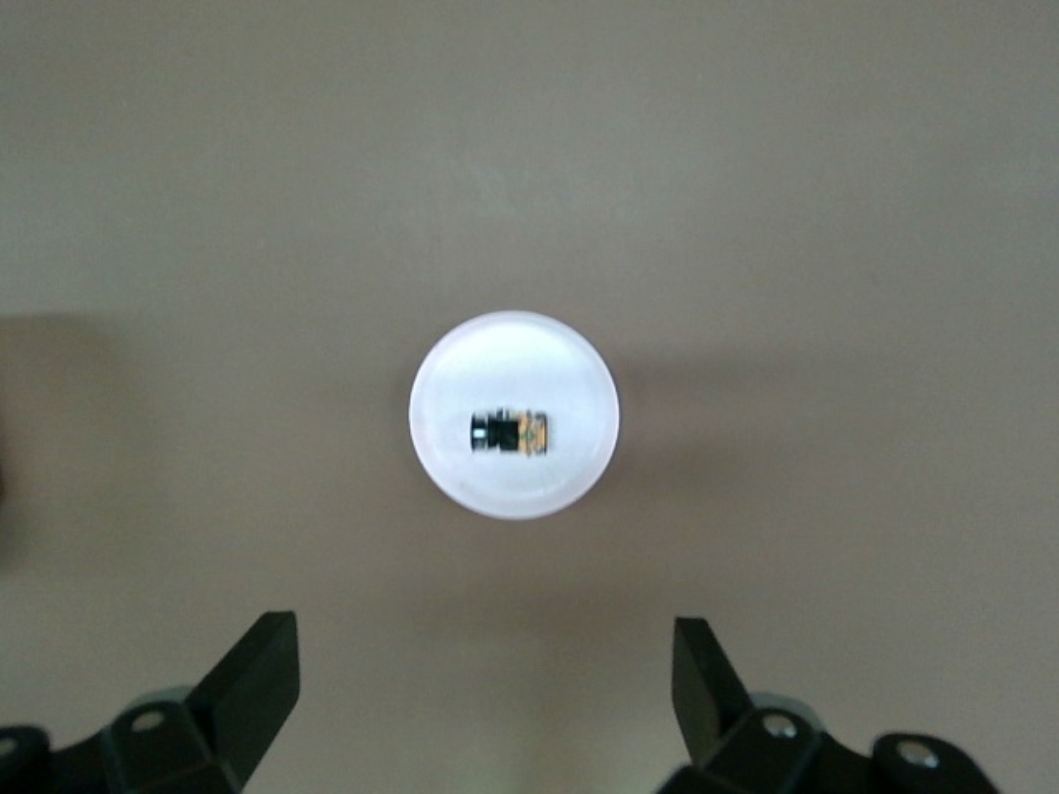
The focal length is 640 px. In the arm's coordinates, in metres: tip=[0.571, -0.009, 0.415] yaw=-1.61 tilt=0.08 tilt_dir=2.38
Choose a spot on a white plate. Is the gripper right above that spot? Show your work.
White plate: at (505, 359)
Where the gripper would land: (540, 385)
Gap right in the picture ≈ -0.031 m
Gap up in the picture ≈ 0.024 m
Picture right, in the arm's axes = (cos(yaw), sin(yaw)) = (cos(-1.61), sin(-1.61)) = (-0.039, -0.999)
Picture up, in the arm's axes = (-sin(yaw), cos(yaw)) = (0.999, -0.039)
Move = gap right · picture right + gap up · picture up = -0.031 · (-0.039, -0.999) + 0.024 · (0.999, -0.039) = (0.025, 0.030) m
Target = tip + move = (0.571, -0.009) + (0.025, 0.030) = (0.596, 0.021) m
Distance to move = √(0.025² + 0.030²) = 0.039 m
Lined up (within 0.02 m)? 0.039 ≥ 0.02, so no
